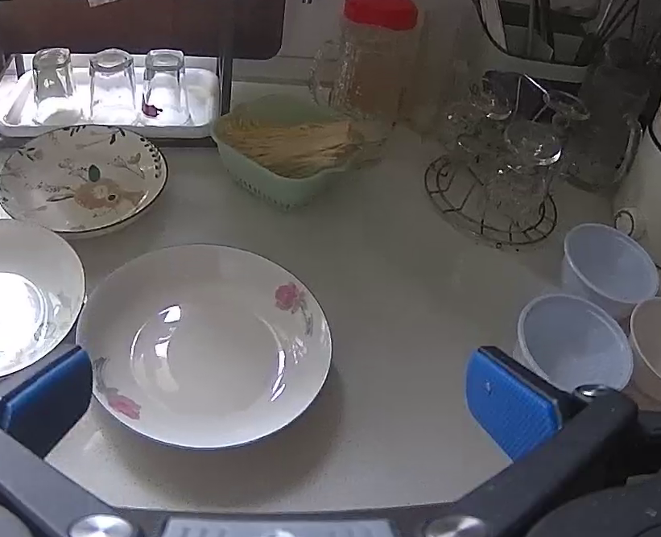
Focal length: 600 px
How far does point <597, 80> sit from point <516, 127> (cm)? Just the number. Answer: 21.3
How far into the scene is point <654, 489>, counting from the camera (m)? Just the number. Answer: 0.067
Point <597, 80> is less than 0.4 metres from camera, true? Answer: No.
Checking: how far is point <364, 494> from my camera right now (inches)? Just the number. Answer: 17.1
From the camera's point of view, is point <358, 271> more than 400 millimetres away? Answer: Yes.
